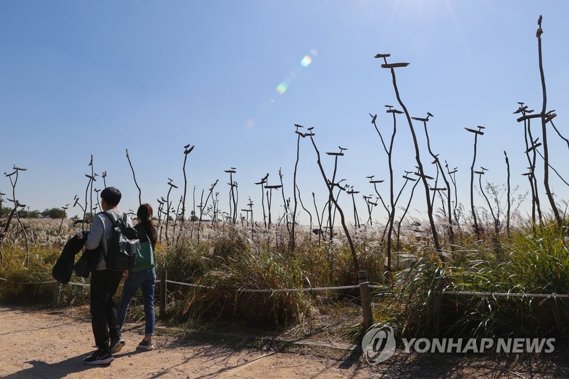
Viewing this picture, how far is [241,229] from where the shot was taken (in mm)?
6688

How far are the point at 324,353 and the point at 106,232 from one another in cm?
236

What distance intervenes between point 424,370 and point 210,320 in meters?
2.76

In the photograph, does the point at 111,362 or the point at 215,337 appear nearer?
the point at 111,362

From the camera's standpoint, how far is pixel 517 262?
12.4 ft

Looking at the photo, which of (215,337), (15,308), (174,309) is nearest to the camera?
(215,337)

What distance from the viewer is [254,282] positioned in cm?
492

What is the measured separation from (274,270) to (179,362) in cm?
159

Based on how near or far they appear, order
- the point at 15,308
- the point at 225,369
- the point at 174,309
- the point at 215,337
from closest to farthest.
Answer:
the point at 225,369 → the point at 215,337 → the point at 174,309 → the point at 15,308

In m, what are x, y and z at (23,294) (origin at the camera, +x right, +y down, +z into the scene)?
(-4.70, 1.88, 7.22)

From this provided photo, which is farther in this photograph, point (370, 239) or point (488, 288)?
point (370, 239)

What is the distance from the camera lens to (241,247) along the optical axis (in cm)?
643

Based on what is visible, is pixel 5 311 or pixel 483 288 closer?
pixel 483 288

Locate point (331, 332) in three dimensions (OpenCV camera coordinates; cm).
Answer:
(52, 157, 441)

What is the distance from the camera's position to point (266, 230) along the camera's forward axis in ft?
25.6

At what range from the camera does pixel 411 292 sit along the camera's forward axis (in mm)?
3803

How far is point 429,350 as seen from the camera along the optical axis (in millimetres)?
3596

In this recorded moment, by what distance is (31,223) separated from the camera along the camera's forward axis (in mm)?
20578

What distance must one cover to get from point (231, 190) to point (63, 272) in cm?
610

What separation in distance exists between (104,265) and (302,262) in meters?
3.09

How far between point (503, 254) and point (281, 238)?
3912mm

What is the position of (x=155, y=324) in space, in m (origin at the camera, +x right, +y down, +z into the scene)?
(-1.69, 1.77, 5.28)

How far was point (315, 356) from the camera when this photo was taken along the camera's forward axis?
3.83 meters
